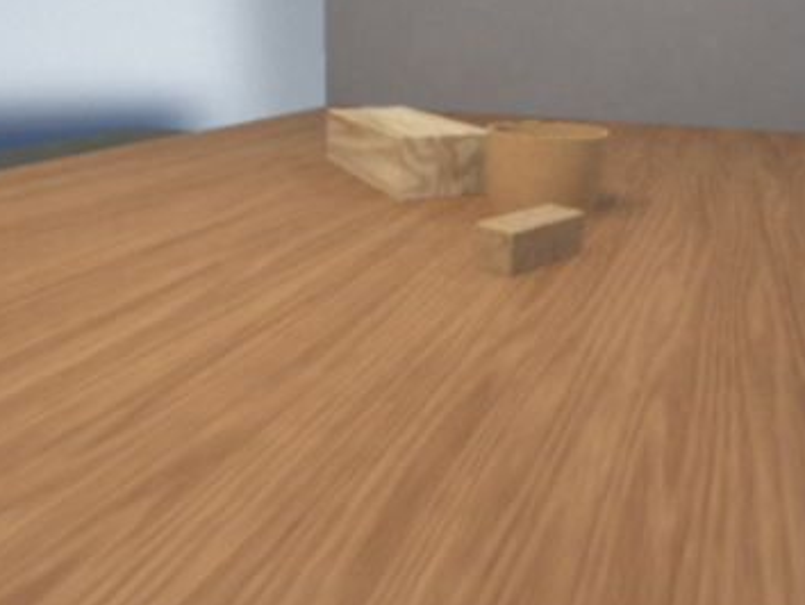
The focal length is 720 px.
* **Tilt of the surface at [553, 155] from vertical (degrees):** 1°
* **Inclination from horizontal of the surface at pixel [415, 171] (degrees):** 90°
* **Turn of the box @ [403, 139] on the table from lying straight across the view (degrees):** 67°
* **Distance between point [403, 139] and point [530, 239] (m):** 0.148m
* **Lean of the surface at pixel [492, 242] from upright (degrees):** 1°
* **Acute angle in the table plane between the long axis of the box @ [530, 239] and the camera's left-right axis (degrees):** 44°
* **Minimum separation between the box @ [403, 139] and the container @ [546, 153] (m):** 0.010m
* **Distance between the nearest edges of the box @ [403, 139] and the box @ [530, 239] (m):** 0.111m
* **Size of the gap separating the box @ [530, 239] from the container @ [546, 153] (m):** 0.044m
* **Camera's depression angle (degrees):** 22°
